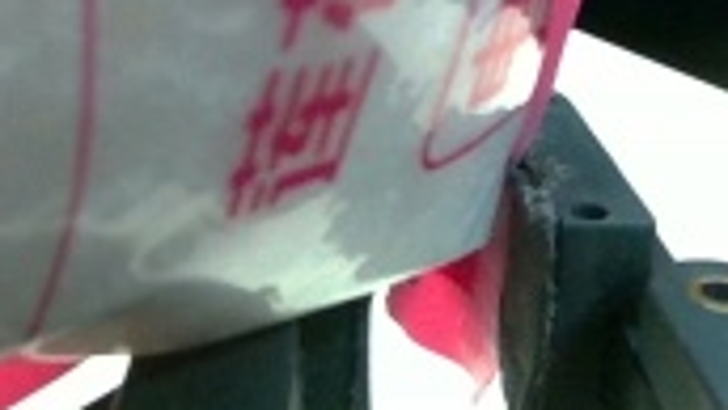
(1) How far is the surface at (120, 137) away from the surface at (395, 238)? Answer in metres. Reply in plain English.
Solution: From the surface at (120, 137) to the surface at (395, 238) it is 0.028 m.
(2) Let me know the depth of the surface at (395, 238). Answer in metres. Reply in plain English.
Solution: The surface at (395, 238) appears at a camera distance of 0.076 m.
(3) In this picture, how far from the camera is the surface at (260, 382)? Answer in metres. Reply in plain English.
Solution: The camera sees the surface at (260, 382) at a depth of 0.066 m.
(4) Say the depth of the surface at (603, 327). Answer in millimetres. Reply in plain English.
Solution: Looking through the camera, the surface at (603, 327) is about 79 mm away.
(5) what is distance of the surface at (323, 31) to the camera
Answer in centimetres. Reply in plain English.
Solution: The surface at (323, 31) sits 5.8 cm from the camera.
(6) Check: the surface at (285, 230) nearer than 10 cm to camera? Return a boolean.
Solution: true
